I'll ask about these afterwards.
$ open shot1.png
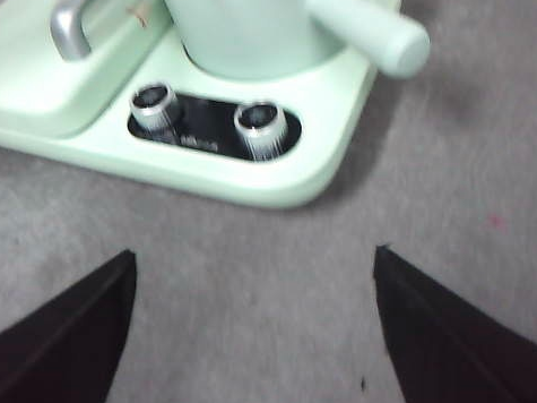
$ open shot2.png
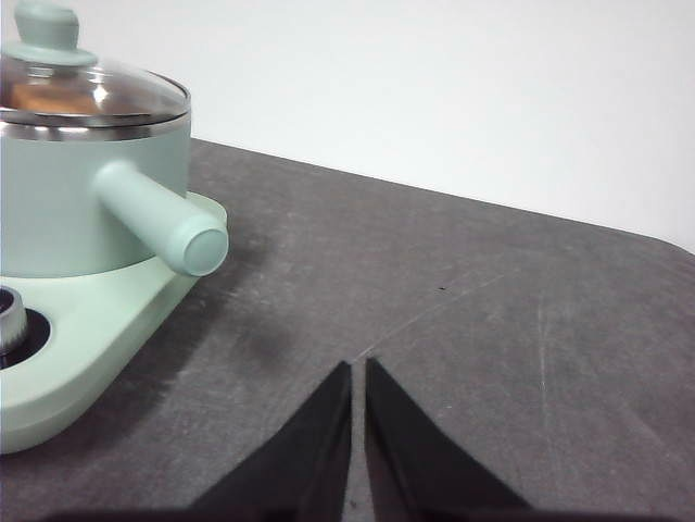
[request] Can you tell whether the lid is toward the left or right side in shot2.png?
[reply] Left
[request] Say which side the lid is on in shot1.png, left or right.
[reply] Left
